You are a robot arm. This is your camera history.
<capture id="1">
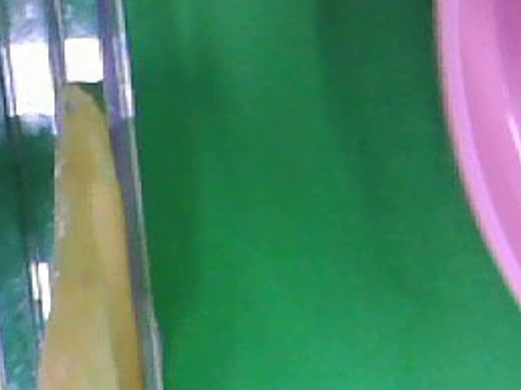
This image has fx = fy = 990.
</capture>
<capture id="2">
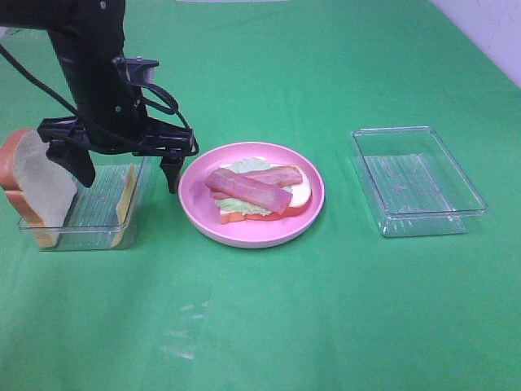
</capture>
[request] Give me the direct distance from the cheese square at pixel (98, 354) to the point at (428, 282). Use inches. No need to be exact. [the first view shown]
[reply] 3
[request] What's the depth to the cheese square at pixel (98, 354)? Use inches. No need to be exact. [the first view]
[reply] 7
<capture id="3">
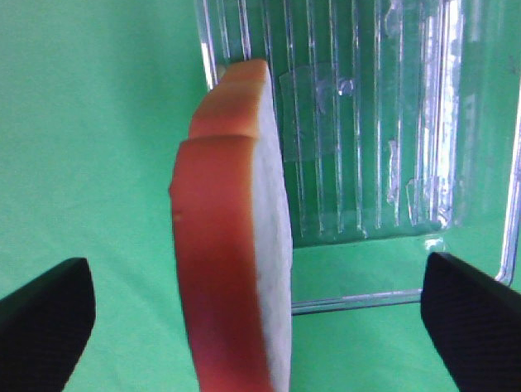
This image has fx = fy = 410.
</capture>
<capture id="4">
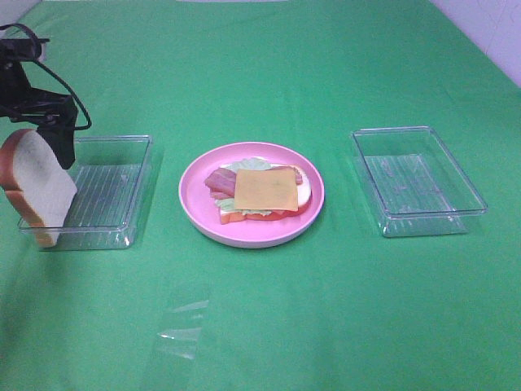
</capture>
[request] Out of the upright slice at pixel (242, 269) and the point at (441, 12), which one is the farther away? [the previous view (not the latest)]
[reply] point at (441, 12)
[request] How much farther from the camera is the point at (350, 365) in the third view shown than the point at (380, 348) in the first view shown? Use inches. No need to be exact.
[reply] 3
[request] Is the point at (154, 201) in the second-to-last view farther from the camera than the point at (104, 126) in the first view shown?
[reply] Yes.
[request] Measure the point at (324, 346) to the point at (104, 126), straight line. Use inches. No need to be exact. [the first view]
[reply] 3
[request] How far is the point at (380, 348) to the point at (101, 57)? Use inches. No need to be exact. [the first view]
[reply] 3
